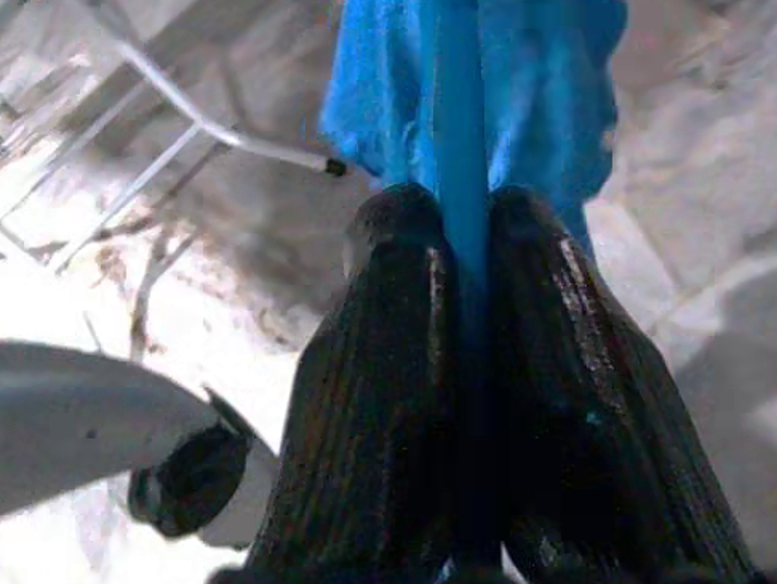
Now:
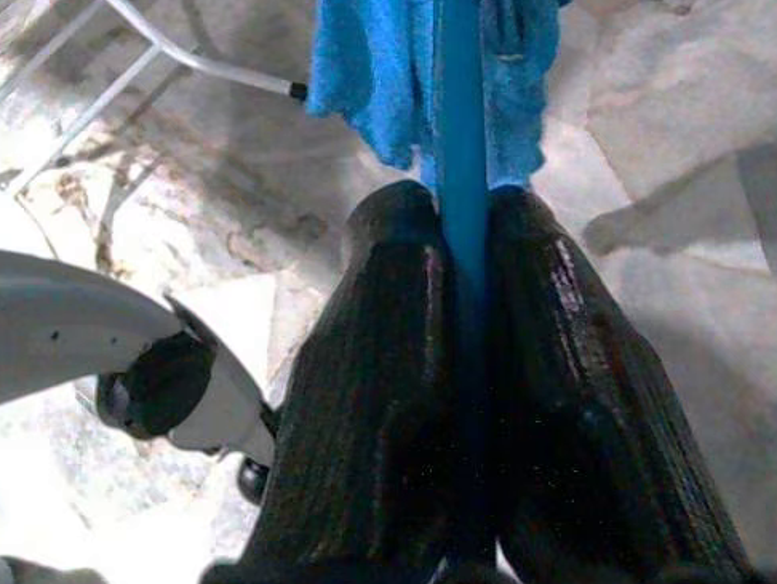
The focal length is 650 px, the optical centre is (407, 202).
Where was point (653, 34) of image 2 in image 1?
[689, 110]
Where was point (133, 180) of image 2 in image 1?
[170, 253]
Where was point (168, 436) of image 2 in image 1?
[199, 533]
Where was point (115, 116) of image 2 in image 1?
[156, 190]
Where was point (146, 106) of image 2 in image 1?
[186, 181]
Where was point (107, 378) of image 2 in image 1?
[140, 475]
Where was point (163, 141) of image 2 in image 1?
[201, 216]
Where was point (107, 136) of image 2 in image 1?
[148, 210]
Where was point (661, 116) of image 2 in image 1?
[701, 192]
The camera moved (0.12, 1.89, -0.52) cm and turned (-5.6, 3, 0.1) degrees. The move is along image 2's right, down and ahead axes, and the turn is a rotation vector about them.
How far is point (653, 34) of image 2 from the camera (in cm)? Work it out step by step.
In image 1: (689, 110)
Lens distortion: small
Without the rotation = (689, 110) rotated by (5.6, -3, -0.1) degrees = (654, 46)
Disparity in y = 46 - 34 = 12 px
Pixels from centre = 46 - 202 = -156 px
Depth = (focal length × move down - pixels from centre × move ahead) / disparity = (650 × 1.89 - (-156) × (-0.52)) / 12 = (1228.5 - 81.12) / 12 = 1147.38 / 12 = 95.6 cm
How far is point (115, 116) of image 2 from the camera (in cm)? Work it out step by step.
In image 1: (156, 190)
Lens distortion: small
Without the rotation = (156, 190) rotated by (5.6, -3, -0.1) degrees = (114, 126)
Disparity in y = 126 - 116 = 10 px
Pixels from centre = 126 - 202 = -76 px
Depth = (focal length × move down - pixels from centre × move ahead) / disparity = (650 × 1.89 - (-76) × (-0.52)) / 10 = (1228.5 - 39.52) / 10 = 1188.98 / 10 = 118.9 cm
